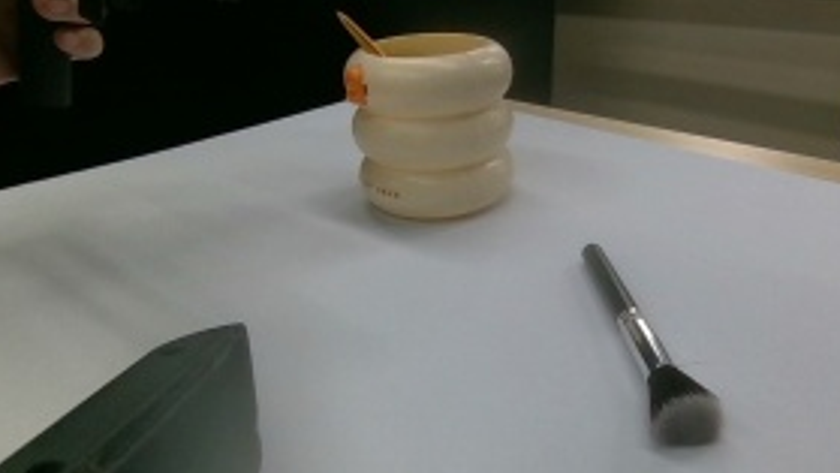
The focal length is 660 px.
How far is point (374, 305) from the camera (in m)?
0.330
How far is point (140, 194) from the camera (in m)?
0.484
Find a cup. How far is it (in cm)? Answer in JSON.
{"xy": [432, 125], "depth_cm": 38.1}
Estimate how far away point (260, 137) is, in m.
0.598
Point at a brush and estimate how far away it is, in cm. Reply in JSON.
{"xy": [639, 341], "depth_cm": 27.6}
